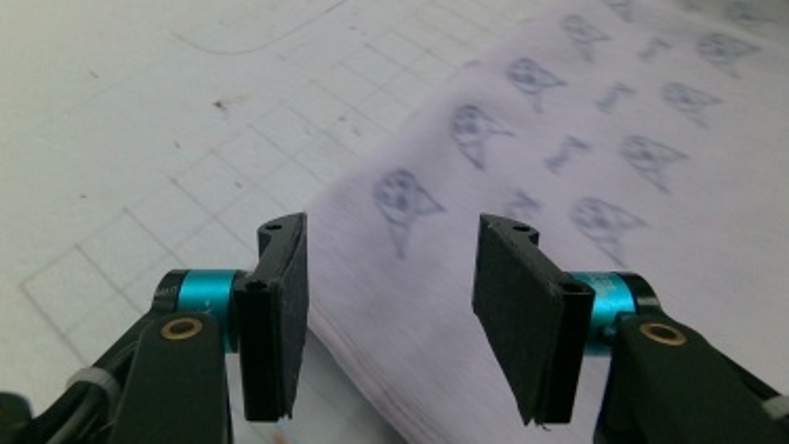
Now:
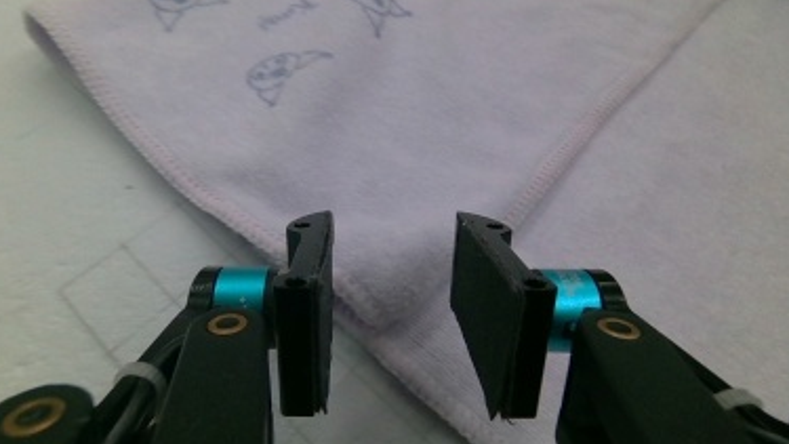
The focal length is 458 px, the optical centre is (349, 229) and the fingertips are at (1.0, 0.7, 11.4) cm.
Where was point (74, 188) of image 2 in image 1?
[35, 197]
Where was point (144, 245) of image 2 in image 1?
[95, 245]
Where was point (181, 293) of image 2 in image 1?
[130, 287]
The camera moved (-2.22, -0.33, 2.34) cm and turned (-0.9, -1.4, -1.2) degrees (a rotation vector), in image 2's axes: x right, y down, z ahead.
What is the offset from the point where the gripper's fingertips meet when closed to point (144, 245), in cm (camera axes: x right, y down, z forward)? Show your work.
Match in image 1: (95, 245)
Lens distortion: small
Corrected for the turn = (95, 245) rotated by (0.9, 1.4, 1.2) degrees = (109, 233)
Shift in x = 109 - 144 = -35 px
Pixels from centre = 109 - 349 = -240 px
Depth = (focal length * move right - pixels from centre * move ahead) / shift = (458 * (-2.22) - (-240) * 2.34) / (-35) = (-1016.76 - (-561.6)) / (-35) = -455.16 / (-35) = 13.0 cm
Right of the camera = (x - centre x) * depth / focal length = (144 - 349) * 13.0 / 458 = -5.8 cm
Down from the camera = (y - centre y) * depth / focal length = (245 - 229) * 13.0 / 458 = 0.5 cm
Offset = (right, down, depth) - fingertips = (-5.8, 0.5, 13.0) - (1.0, 0.7, 11.4) = (-6.8, -0.2, 1.6) cm
Between the fingers? no
